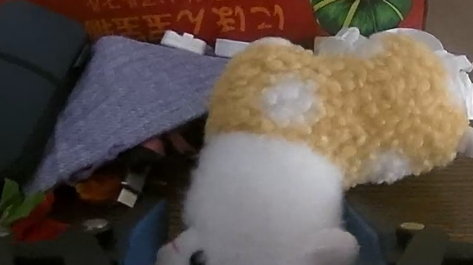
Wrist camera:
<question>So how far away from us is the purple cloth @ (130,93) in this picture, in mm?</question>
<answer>216</answer>
